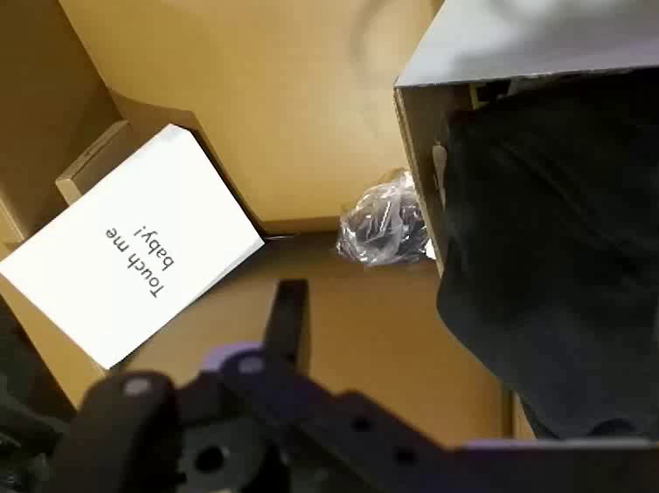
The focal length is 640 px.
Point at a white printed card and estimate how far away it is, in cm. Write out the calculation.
Position in the image: (132, 244)
Endpoints: (49, 319), (225, 176)
Size in the image = √((225 − 49)² + (319 − 176)²) = 227 px
True size ≈ 31.2 cm
Distance = focal length × true size ÷ size in the image = 640 × 31.2 ÷ 227 = 88.0 cm
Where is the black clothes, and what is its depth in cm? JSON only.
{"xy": [573, 227], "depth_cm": 53.6}
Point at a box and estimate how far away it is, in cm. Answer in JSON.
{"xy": [642, 11], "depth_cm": 55.9}
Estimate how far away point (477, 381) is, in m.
0.782
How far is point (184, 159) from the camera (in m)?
0.910
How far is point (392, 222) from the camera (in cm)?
91.3
